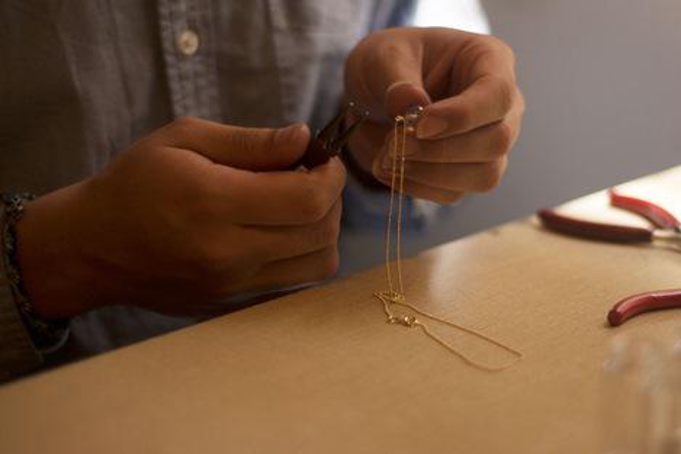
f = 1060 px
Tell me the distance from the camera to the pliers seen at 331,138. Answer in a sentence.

The depth is 57.7 cm.

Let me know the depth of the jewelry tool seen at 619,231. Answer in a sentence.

It's about 62.6 cm away.

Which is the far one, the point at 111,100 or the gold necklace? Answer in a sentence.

The point at 111,100 is more distant.

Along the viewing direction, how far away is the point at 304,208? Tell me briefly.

Close to 55.7 cm.

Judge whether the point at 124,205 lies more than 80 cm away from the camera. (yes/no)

no

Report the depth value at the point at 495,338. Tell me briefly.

Maybe 52.6 cm.

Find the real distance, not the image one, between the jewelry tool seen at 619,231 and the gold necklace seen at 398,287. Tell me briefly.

Just about 14.4 cm.

